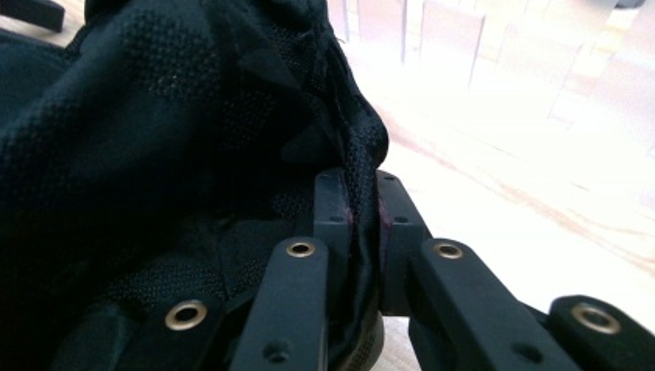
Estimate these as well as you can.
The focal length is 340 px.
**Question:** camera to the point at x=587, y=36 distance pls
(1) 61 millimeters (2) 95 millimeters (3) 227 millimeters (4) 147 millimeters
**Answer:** (4)

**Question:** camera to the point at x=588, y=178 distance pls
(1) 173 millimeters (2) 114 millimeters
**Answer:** (1)

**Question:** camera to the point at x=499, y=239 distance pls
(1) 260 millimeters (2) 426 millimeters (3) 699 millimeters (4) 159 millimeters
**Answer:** (4)

